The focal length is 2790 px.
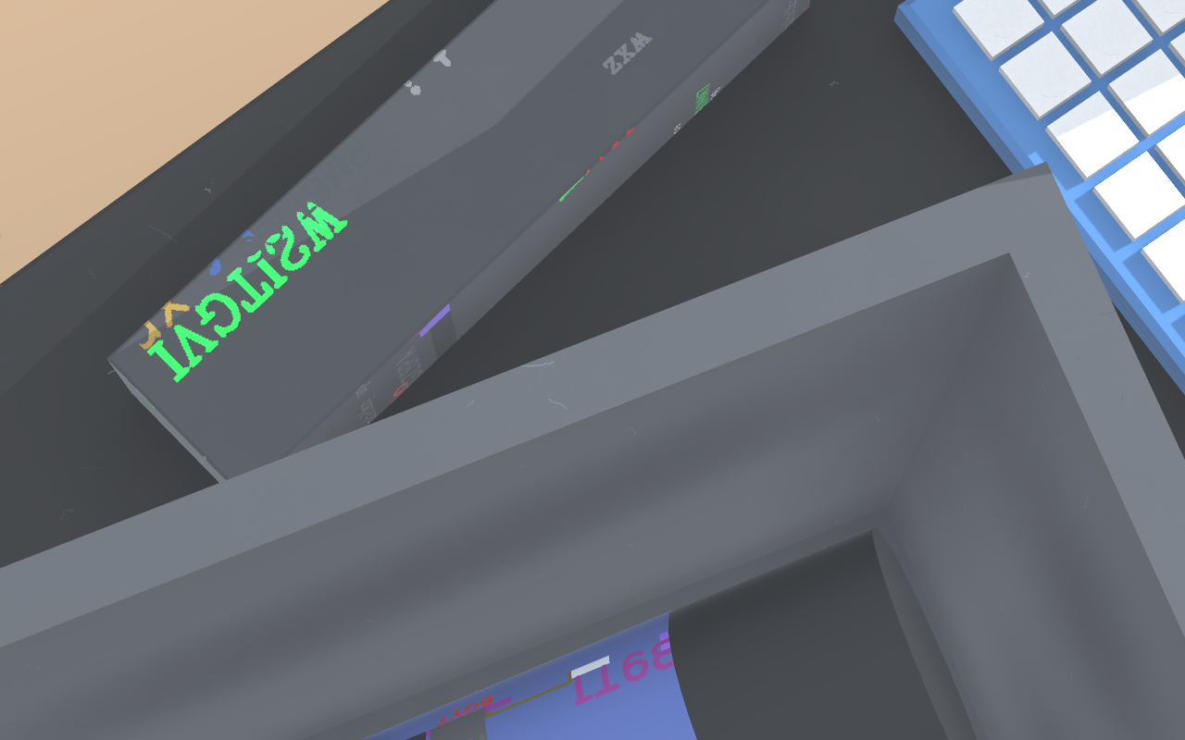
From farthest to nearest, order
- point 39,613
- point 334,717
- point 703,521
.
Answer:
point 334,717, point 703,521, point 39,613

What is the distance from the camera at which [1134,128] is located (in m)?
0.683

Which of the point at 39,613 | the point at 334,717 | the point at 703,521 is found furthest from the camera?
the point at 334,717

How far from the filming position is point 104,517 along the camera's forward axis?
0.676 metres

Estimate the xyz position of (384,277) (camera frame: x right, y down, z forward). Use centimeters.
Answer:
(-4.9, -2.2, 65.2)

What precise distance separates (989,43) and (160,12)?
49.6 centimetres

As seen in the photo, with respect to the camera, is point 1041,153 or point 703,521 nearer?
point 703,521

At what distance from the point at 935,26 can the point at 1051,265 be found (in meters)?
0.239

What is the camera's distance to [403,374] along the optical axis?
668 millimetres

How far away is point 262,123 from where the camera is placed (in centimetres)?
70.0

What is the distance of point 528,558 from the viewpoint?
1.812 feet

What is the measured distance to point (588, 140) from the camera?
2.165 feet

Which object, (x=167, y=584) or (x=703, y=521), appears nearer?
(x=167, y=584)

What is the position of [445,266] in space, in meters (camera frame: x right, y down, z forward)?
(-0.034, -0.024, 0.652)

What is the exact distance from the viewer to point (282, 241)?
65.4 cm

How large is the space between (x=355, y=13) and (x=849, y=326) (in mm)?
798

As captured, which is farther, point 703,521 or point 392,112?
point 392,112

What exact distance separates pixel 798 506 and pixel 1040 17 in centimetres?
14.9

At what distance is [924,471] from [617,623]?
0.096 metres

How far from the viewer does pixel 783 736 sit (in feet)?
1.566

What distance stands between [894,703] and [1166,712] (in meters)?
0.047

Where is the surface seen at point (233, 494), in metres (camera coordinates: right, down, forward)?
(-0.058, 0.020, 0.452)

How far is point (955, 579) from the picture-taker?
24.38 inches
